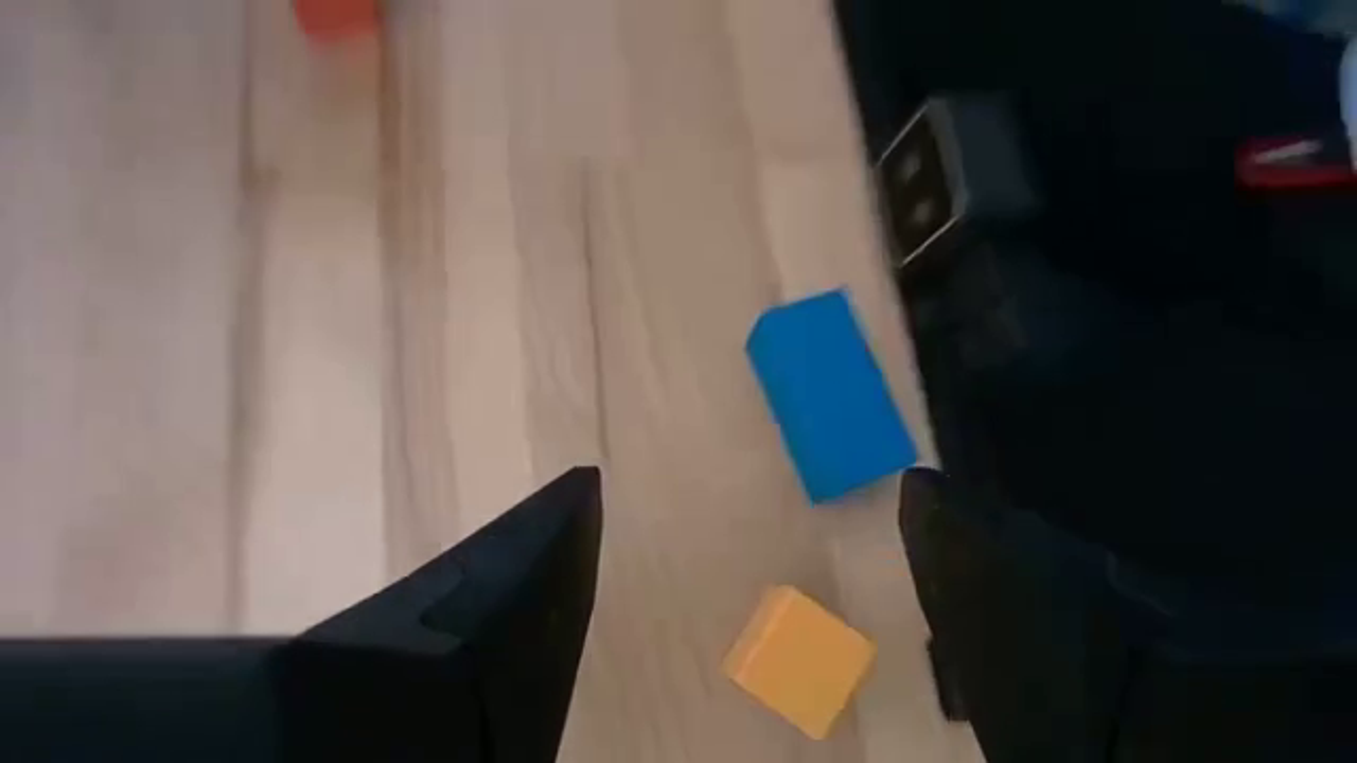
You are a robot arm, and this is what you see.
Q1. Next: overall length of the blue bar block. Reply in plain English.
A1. Maybe 6.0cm.

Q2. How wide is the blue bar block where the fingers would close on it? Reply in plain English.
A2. I'd say 3.5cm.

